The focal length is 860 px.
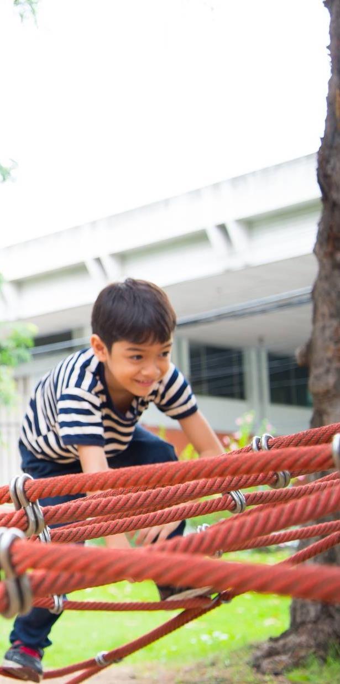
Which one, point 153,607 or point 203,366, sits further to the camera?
point 203,366

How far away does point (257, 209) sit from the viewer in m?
9.28

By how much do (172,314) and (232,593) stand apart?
762 millimetres

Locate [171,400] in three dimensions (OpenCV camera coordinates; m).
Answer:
(0.00, 0.17, 2.52)

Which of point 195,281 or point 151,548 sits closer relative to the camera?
point 151,548

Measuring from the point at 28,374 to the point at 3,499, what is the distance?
466 inches

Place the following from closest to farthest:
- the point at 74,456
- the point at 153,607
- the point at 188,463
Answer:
the point at 188,463 < the point at 153,607 < the point at 74,456

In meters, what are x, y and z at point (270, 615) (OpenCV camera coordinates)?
(0.58, 1.58, 4.95)

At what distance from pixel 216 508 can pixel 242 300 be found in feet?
32.1

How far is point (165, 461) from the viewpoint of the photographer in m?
2.55

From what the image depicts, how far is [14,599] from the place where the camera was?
0.90 m

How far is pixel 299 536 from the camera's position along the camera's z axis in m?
2.08

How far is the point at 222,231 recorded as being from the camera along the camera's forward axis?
9695 mm

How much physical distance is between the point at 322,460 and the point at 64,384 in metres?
1.32

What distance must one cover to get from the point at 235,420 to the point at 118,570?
572 inches

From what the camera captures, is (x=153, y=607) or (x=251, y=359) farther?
(x=251, y=359)

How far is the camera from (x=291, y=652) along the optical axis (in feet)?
10.1

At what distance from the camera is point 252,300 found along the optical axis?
1144 cm

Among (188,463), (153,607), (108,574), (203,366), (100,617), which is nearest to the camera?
(108,574)

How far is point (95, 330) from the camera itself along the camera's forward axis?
241 cm

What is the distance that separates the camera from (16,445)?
39.7 feet

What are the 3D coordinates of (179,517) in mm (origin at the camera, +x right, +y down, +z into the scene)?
(20, 360, 1755)

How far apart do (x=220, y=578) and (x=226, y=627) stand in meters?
3.96
